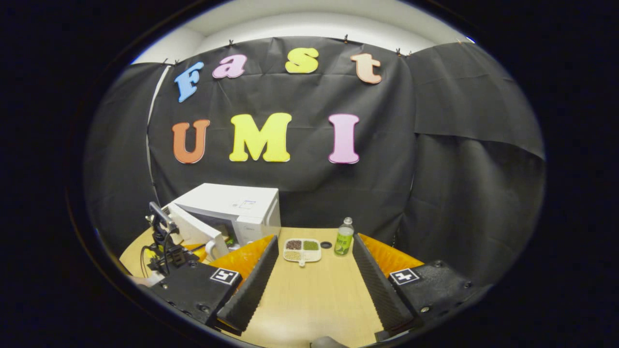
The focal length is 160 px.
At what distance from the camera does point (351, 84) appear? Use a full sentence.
The camera's distance to point (351, 84) comes out to 69.2 centimetres.

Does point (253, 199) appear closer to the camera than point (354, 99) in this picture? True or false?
true

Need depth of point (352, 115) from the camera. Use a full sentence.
In this image, the depth of point (352, 115) is roughly 73.4 centimetres.

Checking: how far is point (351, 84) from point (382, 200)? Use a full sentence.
Measured in 3D, the distance from point (351, 84) to point (382, 200) is 77.5 centimetres.

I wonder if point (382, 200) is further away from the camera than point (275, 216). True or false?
true

